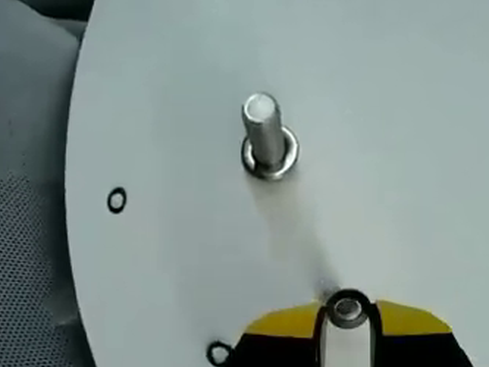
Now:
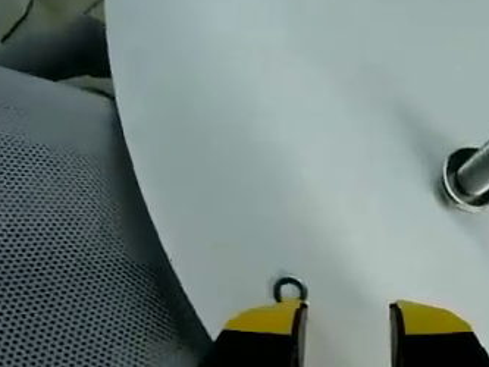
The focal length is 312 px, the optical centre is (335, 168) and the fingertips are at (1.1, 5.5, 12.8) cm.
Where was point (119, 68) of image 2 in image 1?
[93, 25]
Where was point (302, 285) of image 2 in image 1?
[126, 198]
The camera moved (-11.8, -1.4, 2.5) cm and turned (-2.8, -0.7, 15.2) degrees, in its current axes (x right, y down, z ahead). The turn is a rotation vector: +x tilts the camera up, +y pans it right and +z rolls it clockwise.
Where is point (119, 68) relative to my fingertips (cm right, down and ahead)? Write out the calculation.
Match in image 1: (93, 25)
Lens distortion: too large to triangulate
Depth by eye ≈ 22.0 cm
Right of the camera ≈ -19.5 cm
Down from the camera ≈ -9.1 cm
From the fingertips = (right, down, depth) - fingertips = (-19.5, -9.1, 22.0) - (1.1, 5.5, 12.8) = (-20.6, -14.6, 9.2) cm
Between the fingers? no
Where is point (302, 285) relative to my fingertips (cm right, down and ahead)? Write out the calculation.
Match in image 1: (126, 198)
Lens distortion: too large to triangulate
Depth by eye ≈ 16.4 cm
Right of the camera ≈ -1.9 cm
Down from the camera ≈ 6.5 cm
From the fingertips = (right, down, depth) - fingertips = (-1.9, 6.5, 16.4) - (1.1, 5.5, 12.8) = (-3.0, 1.0, 3.6) cm
Between the fingers? no
